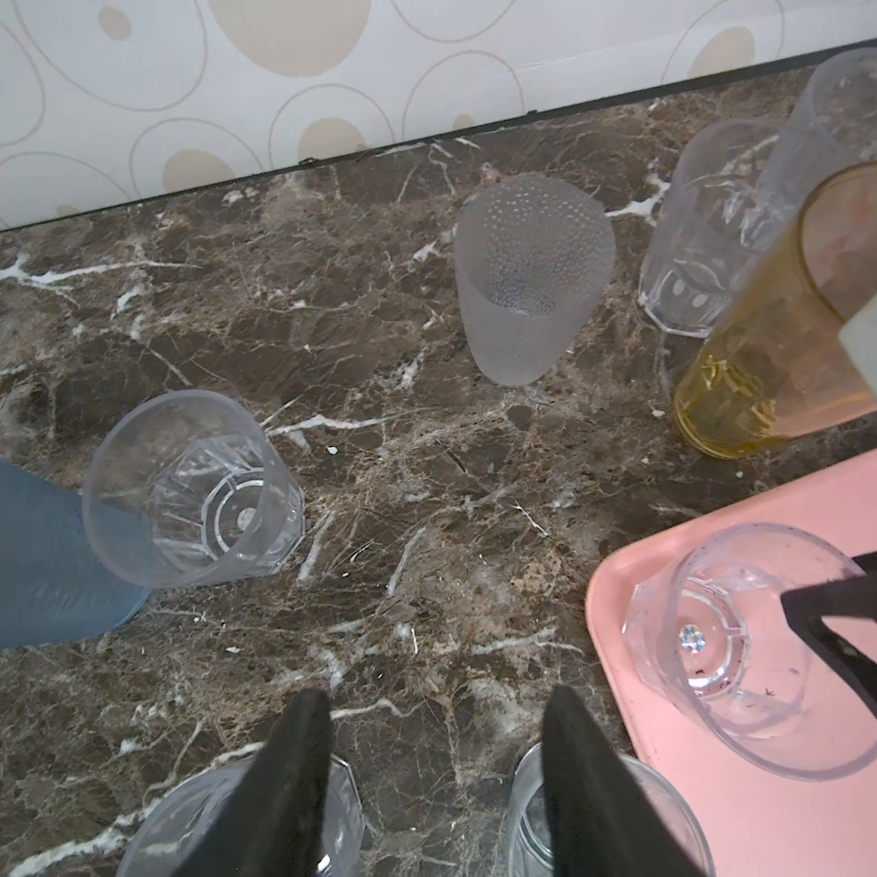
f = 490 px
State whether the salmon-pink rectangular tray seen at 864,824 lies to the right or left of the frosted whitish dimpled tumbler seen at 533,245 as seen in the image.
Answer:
right
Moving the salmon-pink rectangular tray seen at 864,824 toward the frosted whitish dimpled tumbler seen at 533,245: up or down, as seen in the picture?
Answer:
up
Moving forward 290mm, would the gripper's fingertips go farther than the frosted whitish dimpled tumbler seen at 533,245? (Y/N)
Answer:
Y
